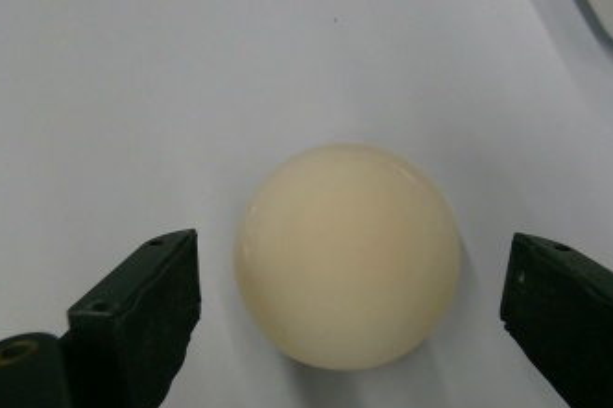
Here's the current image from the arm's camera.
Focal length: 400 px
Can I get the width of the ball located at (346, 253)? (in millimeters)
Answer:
65 mm
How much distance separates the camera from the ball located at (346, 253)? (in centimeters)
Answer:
10.9 cm
